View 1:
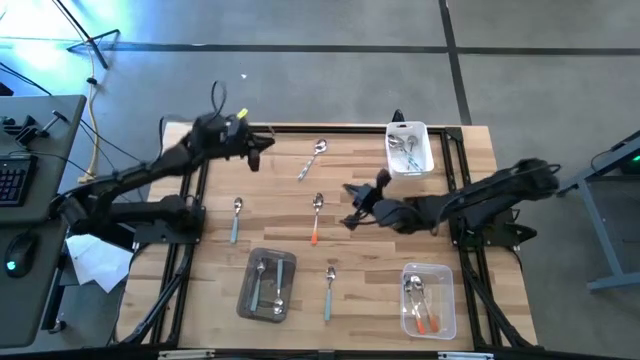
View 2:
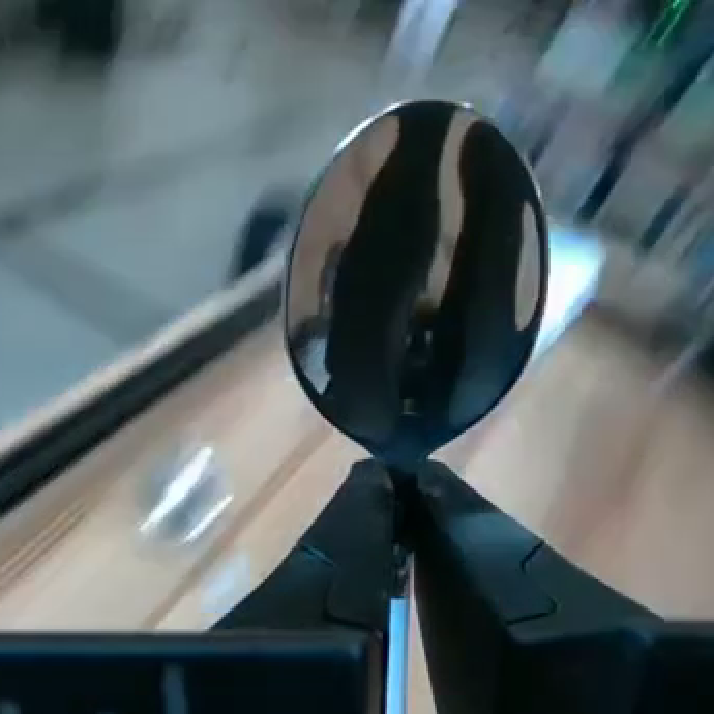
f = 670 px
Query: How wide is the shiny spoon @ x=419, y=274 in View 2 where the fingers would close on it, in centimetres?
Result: It measures about 4.4 cm.
